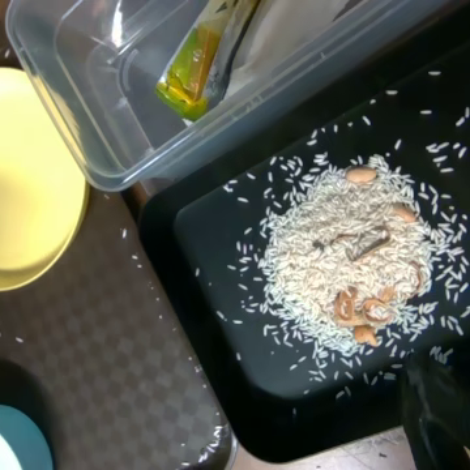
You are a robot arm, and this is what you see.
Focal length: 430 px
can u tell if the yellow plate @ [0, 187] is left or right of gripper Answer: left
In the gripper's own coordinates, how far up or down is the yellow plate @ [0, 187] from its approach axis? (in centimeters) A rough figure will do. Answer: 5cm down
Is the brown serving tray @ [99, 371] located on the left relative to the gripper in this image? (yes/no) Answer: yes
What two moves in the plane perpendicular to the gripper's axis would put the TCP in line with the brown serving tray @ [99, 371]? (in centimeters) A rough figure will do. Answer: 7cm left and 17cm down
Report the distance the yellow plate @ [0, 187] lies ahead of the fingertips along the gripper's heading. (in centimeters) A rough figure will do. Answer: 28cm
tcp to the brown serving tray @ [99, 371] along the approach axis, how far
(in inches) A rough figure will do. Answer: 8in
